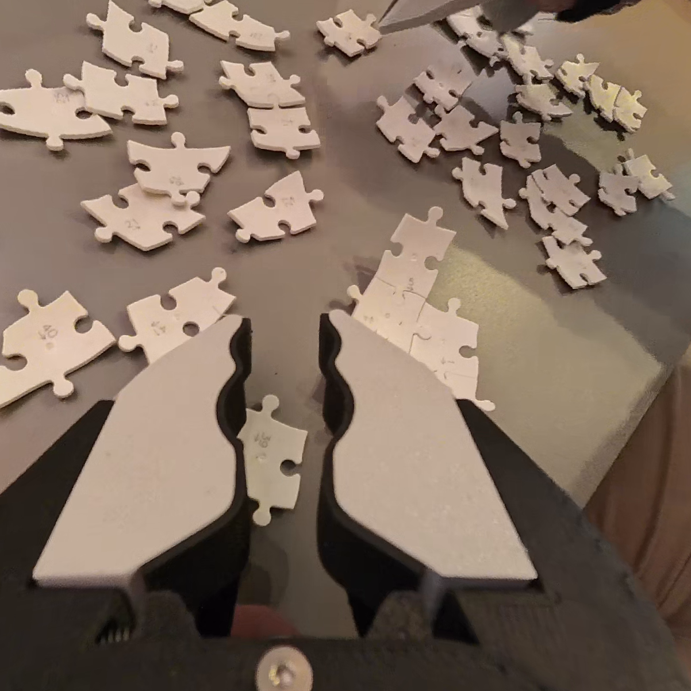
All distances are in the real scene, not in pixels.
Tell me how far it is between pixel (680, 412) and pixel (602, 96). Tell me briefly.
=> Straight-line distance, pixel (680, 412) to pixel (602, 96): 20.6 cm.
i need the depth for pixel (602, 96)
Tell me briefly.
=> The range from the camera to pixel (602, 96) is 32.7 cm.
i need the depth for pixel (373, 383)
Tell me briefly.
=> Measured from the camera, pixel (373, 383) is 9.9 cm away.
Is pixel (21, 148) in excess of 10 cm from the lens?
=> yes
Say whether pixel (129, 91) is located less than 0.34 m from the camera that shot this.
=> yes
